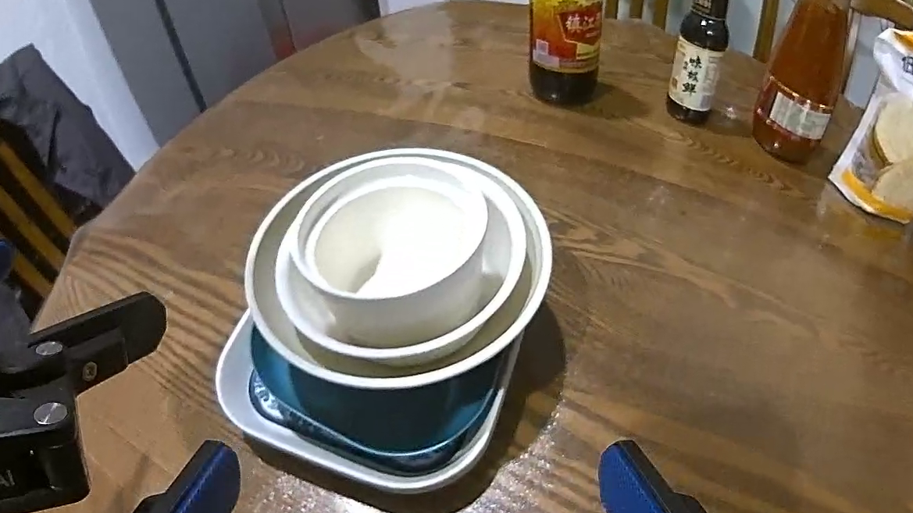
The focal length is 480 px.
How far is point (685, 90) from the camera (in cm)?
34.0
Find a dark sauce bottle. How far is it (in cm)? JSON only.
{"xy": [704, 32], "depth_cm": 29.3}
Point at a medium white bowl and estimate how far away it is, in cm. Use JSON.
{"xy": [331, 367], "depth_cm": 19.4}
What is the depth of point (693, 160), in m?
0.335
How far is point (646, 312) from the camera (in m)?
0.260
